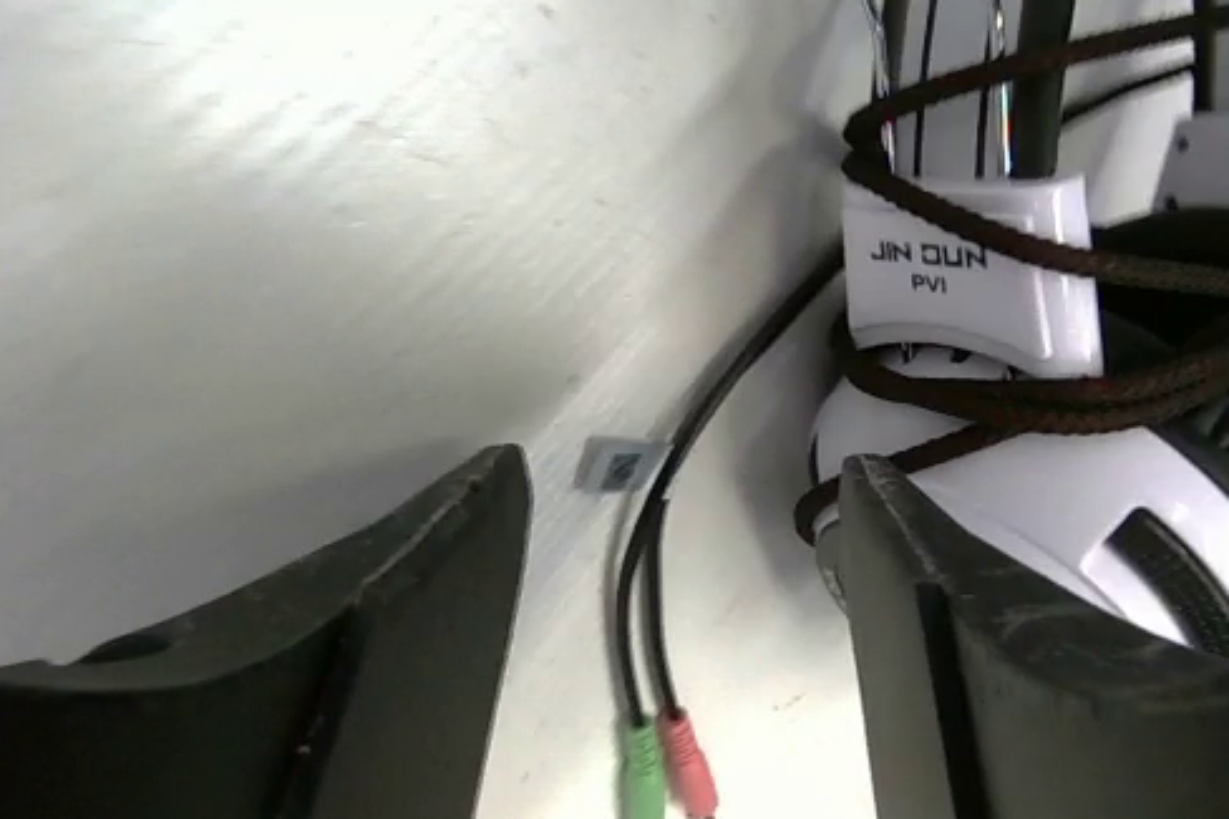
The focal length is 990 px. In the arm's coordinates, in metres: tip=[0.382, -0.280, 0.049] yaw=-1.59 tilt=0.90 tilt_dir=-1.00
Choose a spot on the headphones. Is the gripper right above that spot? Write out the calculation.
Headphones: at (1197, 527)
Where the gripper would land: (566, 413)
Gap right in the picture ≈ 0.058 m
Gap up in the picture ≈ -0.012 m
Picture right, in the arm's axes = (cos(yaw), sin(yaw)) = (cos(-1.59), sin(-1.59)) = (-0.019, -1.000)
Picture up, in the arm's axes = (-sin(yaw), cos(yaw)) = (1.000, -0.019)
Move = gap right × picture right + gap up × picture up = 0.058 × (-0.019, -1.000) + (-0.012) × (1.000, -0.019) = (-0.013, -0.058) m
Goal = tip + move = (0.382, -0.280) + (-0.013, -0.058) = (0.369, -0.338) m
Length of the move = √((-0.013)² + (-0.058)²) = 0.059 m
Lined up (within 0.02 m)? 0.059 ≥ 0.02, so no
